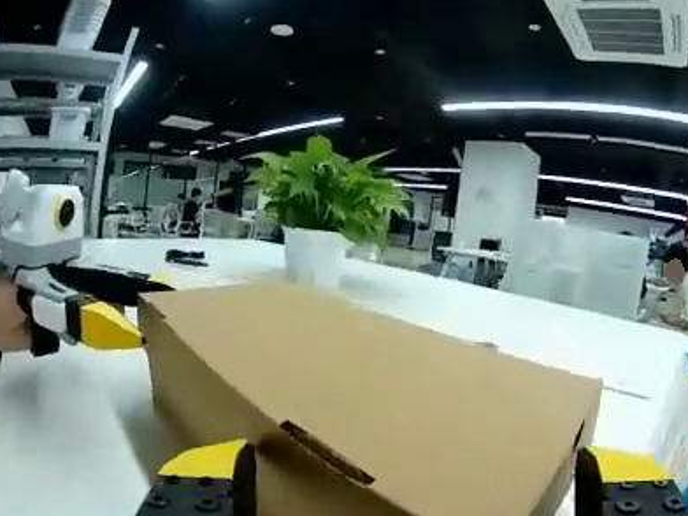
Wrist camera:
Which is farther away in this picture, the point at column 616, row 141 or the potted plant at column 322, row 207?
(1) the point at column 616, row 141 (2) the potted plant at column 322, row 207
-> 1
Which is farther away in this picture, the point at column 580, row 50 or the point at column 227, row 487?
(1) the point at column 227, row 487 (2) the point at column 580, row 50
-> 2
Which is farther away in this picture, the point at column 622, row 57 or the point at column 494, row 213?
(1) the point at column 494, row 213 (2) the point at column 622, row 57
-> 1
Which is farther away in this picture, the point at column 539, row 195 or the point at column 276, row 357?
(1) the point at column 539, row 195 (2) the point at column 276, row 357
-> 1
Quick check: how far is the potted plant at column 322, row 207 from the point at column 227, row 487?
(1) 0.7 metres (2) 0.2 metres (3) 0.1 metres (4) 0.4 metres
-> 1
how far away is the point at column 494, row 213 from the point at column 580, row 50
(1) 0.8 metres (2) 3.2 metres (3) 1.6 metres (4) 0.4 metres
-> 2
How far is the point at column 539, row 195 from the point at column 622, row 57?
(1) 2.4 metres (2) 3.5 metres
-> 2
